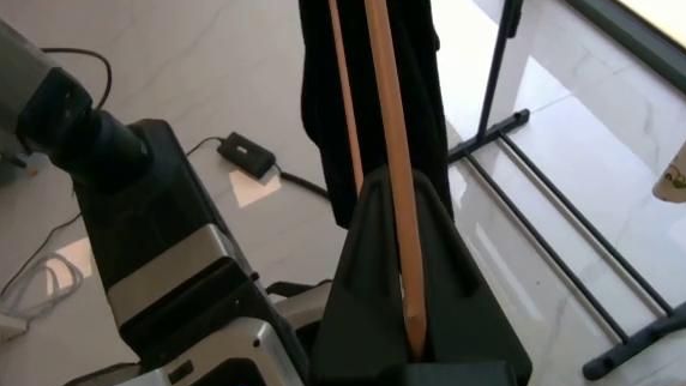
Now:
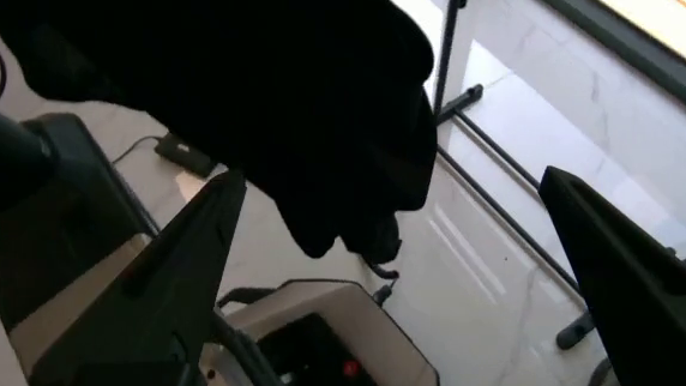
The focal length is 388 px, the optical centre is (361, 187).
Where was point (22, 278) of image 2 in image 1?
[118, 251]
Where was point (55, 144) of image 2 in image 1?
[151, 146]
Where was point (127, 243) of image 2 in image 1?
[199, 230]
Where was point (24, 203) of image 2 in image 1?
[124, 191]
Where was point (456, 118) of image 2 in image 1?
[500, 140]
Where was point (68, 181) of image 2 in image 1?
[158, 176]
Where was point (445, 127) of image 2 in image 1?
[489, 149]
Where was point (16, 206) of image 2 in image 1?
[117, 193]
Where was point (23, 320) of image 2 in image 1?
[117, 282]
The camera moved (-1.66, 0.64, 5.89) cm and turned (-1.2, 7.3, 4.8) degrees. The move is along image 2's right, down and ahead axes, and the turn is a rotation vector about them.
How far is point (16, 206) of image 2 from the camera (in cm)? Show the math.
Match in image 1: (117, 193)
Lens distortion: too large to triangulate
Depth by eye ≈ 40.8 cm
